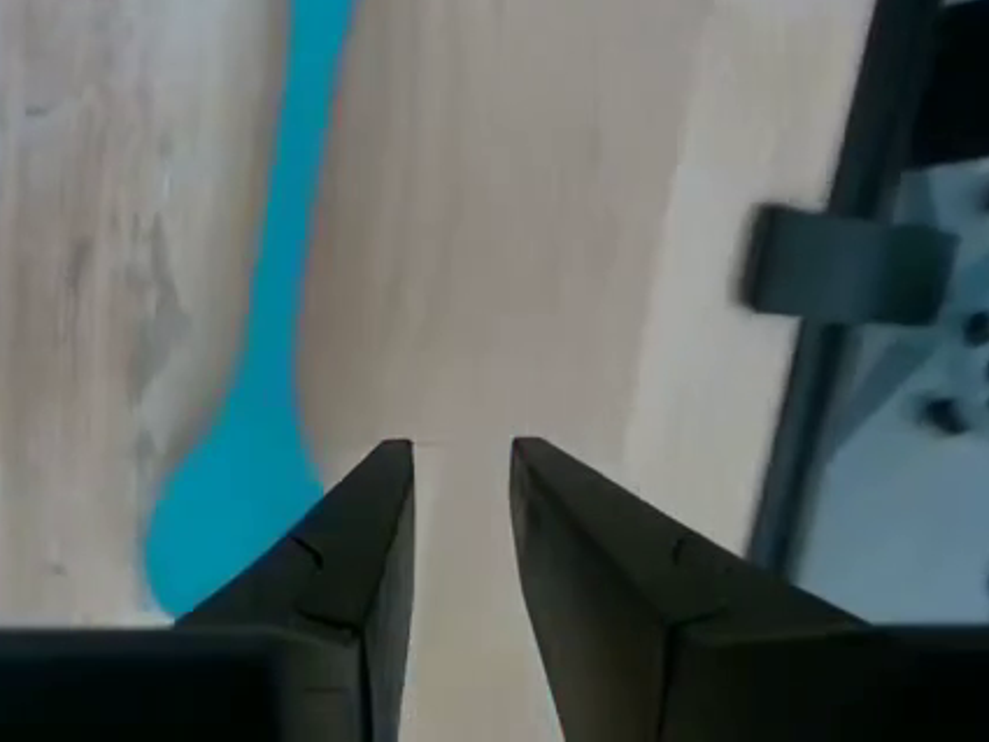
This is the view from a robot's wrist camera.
pre-approach fingertip alignment for the spoon near (243, 489): left 40 mm, down 30 mm
the spoon near (243, 489) forward separation from fingertips along the gripper's pointing direction: 41 mm
